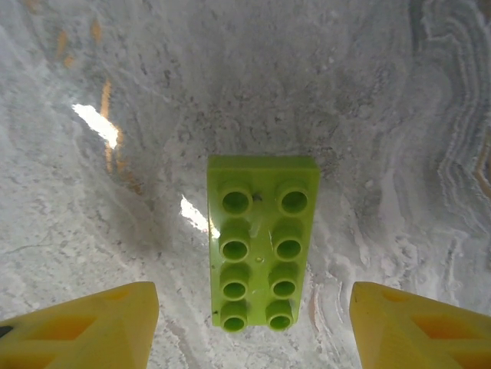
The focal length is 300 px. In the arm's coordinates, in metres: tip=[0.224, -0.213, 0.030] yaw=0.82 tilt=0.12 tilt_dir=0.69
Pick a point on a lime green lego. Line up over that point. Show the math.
Lime green lego: at (261, 196)
Going straight down, the gripper lands at: (251, 284)
Gap right in the image ≈ 0.003 m
Gap up in the image ≈ 0.032 m
Image right, in the arm's axes = (cos(yaw), sin(yaw)) = (cos(0.82), sin(0.82)) = (0.682, 0.731)
Image up, in the arm's axes = (-sin(yaw), cos(yaw)) = (-0.731, 0.682)
Move = gap right × image right + gap up × image up = 0.003 × (0.682, 0.731) + 0.032 × (-0.731, 0.682) = (-0.021, 0.024) m
Target = tip + move = (0.224, -0.213) + (-0.021, 0.024) = (0.203, -0.189) m
Length of the move = √((-0.021)² + 0.024²) = 0.032 m
Already lined up (within 0.02 m)? 0.032 ≥ 0.02, so no
